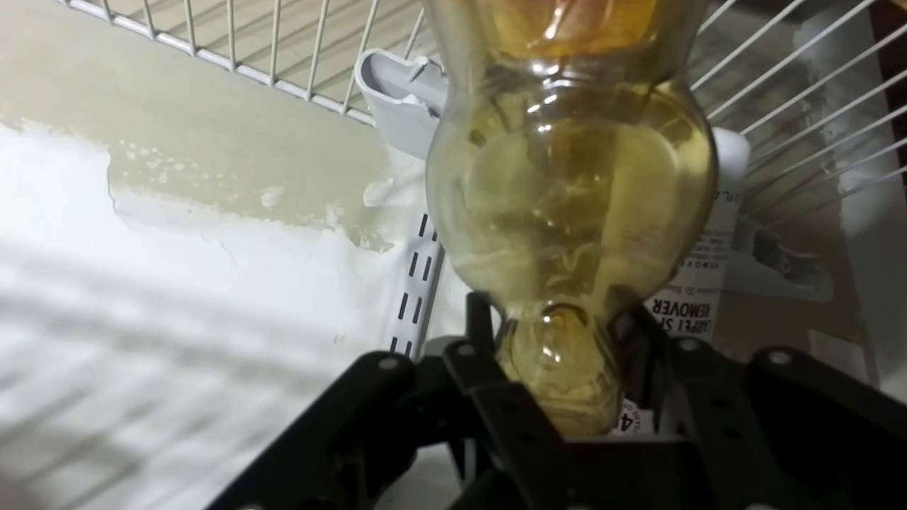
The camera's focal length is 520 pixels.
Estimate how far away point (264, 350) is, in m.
0.33
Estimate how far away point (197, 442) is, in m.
0.30
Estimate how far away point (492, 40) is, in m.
0.14
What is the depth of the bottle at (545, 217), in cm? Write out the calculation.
Physical size ≈ 7.6 cm
Endpoints: (433, 218), (706, 217)
Size in pixels = √((706 − 433)² + (218 − 217)²) = 273 px
Depth = focal length × physical size / size in pixels = 520 × 7.6 / 273 = 14.5 cm
